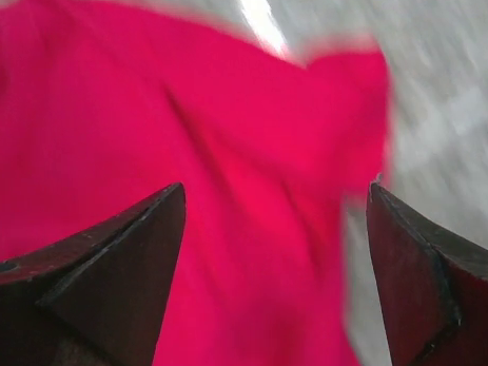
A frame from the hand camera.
[INFO] end effector approach offset of the cloth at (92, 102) (meters): 0.126
[INFO] the cloth lateral side relative to the gripper: left
